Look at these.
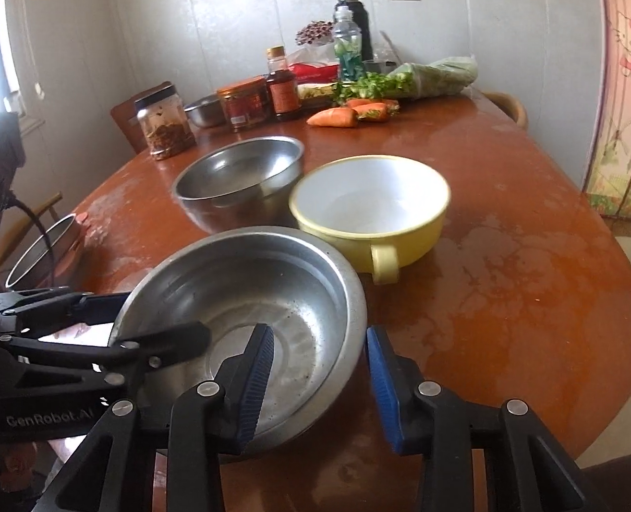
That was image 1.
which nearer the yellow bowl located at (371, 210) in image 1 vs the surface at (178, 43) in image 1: the yellow bowl located at (371, 210) in image 1
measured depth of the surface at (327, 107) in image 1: 56 cm
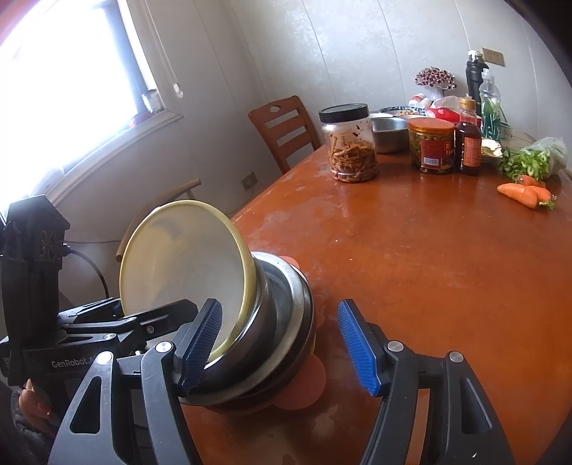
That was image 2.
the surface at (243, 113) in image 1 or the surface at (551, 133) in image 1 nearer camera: the surface at (243, 113) in image 1
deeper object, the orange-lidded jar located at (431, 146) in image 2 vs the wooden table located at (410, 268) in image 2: the orange-lidded jar
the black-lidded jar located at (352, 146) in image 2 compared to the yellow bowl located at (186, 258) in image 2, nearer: the yellow bowl
